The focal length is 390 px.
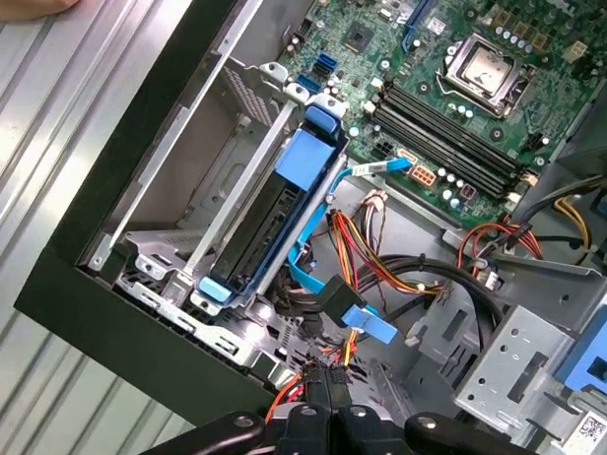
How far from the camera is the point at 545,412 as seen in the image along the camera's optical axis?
0.641ft

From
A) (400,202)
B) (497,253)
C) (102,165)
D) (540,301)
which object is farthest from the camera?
(400,202)

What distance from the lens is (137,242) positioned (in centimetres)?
20.9

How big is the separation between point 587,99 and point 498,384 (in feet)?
0.92

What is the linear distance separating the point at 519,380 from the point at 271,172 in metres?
0.17

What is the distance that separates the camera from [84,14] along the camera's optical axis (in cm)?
36.7

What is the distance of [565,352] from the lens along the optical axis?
197 millimetres

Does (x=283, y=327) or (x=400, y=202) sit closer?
(x=283, y=327)

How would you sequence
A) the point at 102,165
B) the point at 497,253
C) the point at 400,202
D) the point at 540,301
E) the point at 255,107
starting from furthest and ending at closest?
the point at 400,202 > the point at 497,253 > the point at 255,107 > the point at 540,301 > the point at 102,165

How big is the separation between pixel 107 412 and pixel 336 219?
292 millimetres

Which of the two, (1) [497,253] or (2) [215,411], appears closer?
(2) [215,411]

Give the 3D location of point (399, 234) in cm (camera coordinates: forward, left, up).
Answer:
(35.8, -8.8, -0.7)

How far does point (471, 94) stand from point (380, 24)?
10.0 centimetres

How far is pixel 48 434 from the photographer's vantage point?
1.223ft

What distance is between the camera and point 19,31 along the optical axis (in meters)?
0.37

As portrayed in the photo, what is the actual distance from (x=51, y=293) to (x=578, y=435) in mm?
276

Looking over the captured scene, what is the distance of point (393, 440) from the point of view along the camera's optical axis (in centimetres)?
9.6

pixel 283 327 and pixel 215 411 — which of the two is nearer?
pixel 215 411

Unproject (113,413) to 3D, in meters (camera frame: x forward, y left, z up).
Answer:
(0.371, 0.185, -0.181)

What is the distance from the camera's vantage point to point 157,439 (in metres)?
0.37

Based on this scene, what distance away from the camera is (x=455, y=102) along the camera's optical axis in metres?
0.34

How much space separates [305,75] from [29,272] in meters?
0.32

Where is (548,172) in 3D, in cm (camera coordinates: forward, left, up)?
(34.9, -21.9, 4.9)
